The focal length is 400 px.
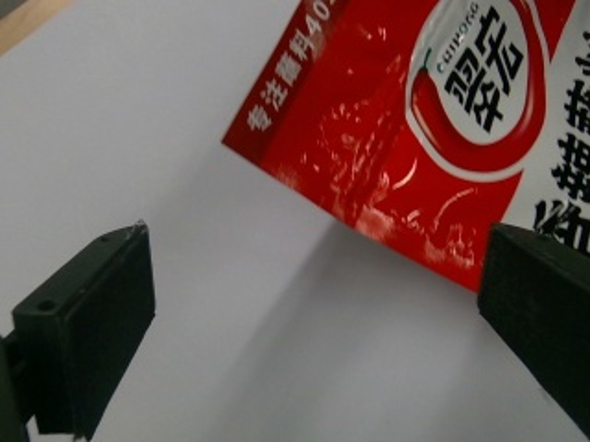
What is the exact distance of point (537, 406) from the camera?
0.481 ft

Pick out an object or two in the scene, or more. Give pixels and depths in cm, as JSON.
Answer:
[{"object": "pouch", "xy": [472, 111], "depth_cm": 15.4}]

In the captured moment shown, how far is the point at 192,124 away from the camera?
232 millimetres

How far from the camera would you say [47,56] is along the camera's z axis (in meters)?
0.281

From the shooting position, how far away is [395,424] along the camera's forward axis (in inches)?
5.84

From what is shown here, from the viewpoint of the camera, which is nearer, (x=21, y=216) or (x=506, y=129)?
(x=506, y=129)

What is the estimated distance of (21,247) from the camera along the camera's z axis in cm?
20.3

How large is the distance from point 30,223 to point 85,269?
17.3 cm

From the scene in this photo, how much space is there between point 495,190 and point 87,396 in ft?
0.479

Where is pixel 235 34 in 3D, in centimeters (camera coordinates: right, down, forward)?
(-4.1, -12.6, 26.8)

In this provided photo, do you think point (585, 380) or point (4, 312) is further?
point (4, 312)

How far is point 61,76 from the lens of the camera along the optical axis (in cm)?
26.8

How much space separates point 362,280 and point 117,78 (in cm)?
20.9

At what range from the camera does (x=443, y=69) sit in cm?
14.8

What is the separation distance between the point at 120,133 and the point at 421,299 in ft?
0.626

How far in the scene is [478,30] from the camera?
154mm

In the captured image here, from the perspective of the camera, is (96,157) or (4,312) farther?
(96,157)

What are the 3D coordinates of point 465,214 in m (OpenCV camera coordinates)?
(0.061, -0.002, 0.148)
